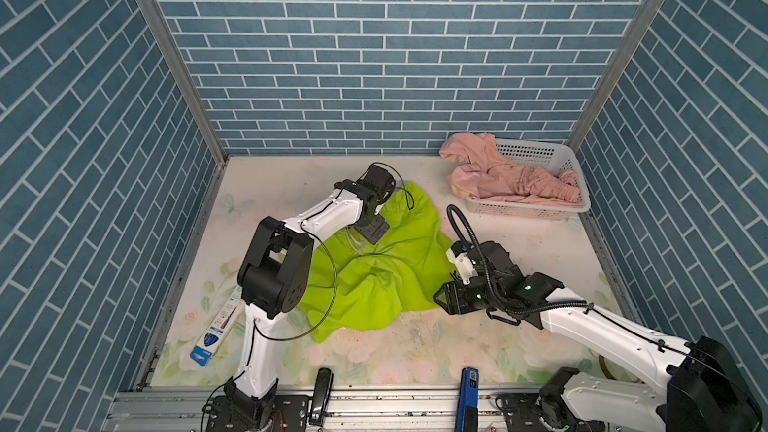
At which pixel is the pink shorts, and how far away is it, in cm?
(476, 169), 110.2 cm
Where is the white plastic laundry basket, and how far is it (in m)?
(558, 157), 1.149 m
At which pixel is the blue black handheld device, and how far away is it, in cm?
(466, 421), 72.2 cm
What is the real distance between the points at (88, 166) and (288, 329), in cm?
54.5
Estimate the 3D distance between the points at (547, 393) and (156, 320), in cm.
92.2
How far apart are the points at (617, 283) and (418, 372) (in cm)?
61.7
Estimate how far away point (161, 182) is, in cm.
95.1
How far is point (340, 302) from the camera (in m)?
0.85
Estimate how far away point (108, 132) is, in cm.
76.6
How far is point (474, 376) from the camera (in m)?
0.77
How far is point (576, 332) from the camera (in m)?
0.54
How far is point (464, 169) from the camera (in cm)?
103.8
